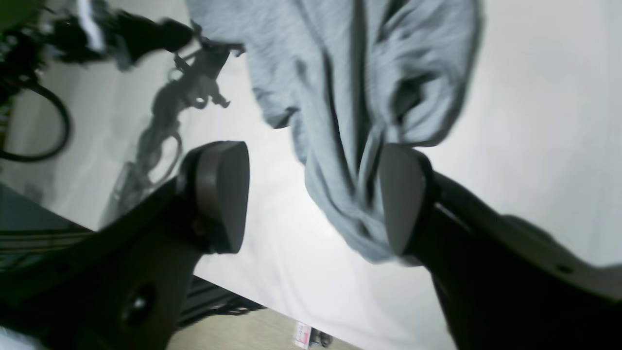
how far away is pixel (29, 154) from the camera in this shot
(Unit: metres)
Depth: 0.742 metres.
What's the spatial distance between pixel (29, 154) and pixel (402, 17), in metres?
approx 1.012 metres
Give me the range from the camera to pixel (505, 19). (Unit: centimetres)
I'd say 27.4 centimetres.
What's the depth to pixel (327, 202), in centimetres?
Roughly 34.2 centimetres.
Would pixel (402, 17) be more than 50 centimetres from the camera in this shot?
no
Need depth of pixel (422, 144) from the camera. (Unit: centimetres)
It's about 29.9 centimetres away.
